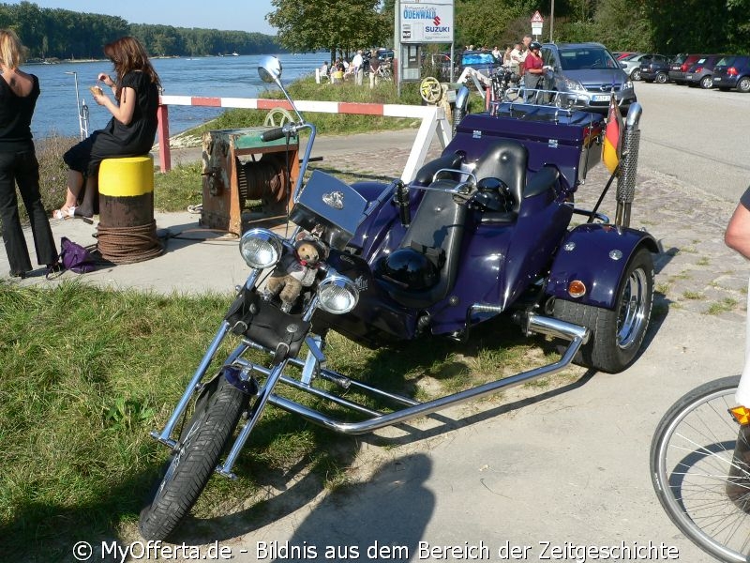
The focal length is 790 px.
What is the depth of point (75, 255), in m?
6.465
